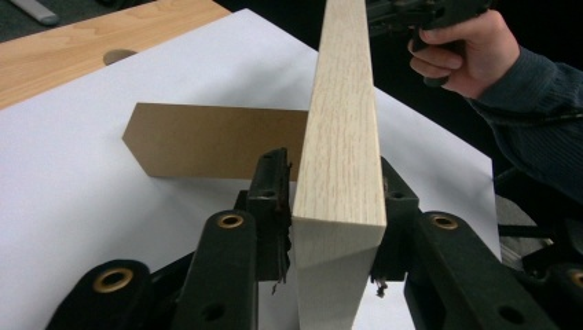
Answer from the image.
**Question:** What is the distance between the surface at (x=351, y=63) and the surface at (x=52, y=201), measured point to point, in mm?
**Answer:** 228 millimetres.

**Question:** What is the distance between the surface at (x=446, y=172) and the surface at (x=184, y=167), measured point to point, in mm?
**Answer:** 366 millimetres.

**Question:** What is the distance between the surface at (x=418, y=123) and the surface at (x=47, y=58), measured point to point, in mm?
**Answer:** 507 millimetres.

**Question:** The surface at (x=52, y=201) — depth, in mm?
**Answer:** 214 millimetres.

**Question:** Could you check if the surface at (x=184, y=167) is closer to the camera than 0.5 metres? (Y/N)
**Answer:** Y.

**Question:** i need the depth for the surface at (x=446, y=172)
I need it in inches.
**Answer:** 17.1 inches.

